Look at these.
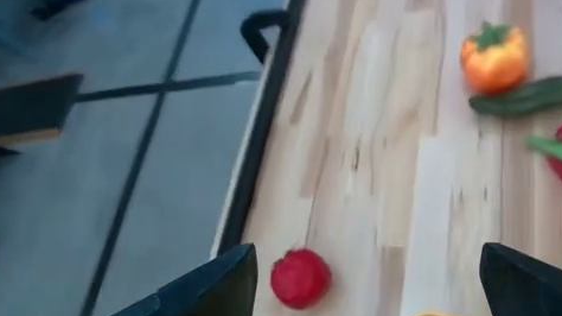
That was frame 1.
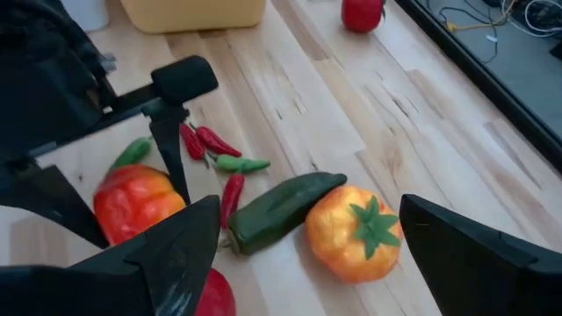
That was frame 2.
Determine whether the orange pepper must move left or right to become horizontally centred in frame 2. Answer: Right
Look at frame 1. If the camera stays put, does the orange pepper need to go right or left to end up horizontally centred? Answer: Left
